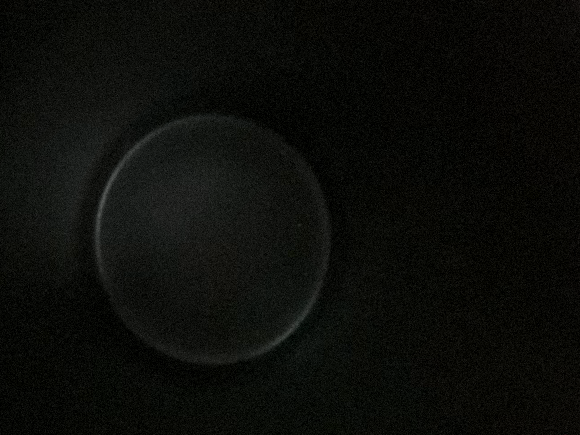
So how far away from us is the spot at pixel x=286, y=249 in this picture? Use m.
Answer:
The depth is 0.150m.
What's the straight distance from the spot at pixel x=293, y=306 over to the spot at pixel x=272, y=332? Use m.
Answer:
Straight line: 0.008m.
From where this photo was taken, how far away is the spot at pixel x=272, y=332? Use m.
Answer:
Roughly 0.149m from the viewpoint.
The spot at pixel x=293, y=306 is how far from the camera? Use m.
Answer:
Around 0.149m.
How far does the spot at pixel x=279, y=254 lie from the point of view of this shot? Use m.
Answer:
That's 0.150m.
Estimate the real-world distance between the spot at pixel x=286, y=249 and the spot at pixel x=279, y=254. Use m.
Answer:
Roughly 0.002m in a straight line.
